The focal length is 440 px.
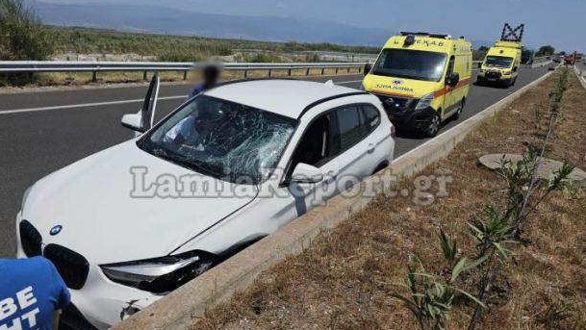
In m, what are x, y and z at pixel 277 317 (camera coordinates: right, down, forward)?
(-0.11, 1.04, 2.99)

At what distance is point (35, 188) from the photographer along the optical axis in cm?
363

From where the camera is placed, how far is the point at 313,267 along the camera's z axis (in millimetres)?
3590

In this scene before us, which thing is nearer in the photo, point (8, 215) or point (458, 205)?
point (8, 215)

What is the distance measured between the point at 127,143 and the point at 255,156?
53.8 inches

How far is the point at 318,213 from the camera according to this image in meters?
4.15

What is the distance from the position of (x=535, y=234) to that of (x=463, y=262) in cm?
330

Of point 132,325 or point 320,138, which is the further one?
point 320,138

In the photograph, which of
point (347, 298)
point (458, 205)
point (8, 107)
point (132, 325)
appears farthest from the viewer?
point (8, 107)

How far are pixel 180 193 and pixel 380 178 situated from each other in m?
2.73

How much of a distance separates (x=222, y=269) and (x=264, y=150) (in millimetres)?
1211

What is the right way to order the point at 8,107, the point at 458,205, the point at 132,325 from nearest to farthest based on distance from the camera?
1. the point at 132,325
2. the point at 458,205
3. the point at 8,107

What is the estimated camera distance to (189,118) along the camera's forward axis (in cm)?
428

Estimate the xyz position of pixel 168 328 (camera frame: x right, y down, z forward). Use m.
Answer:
(-0.72, 0.95, 2.54)

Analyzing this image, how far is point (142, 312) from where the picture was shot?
259cm

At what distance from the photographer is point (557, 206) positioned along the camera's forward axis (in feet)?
18.5

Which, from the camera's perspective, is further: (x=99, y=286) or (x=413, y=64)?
(x=413, y=64)

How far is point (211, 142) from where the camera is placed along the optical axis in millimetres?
3959

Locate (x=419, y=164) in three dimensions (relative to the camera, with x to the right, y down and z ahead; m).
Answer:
(1.90, -0.02, 6.60)

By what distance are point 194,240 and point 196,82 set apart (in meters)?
1.12

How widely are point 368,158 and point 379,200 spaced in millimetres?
514

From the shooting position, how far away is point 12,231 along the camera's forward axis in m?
4.21

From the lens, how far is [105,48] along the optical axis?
94.4 ft
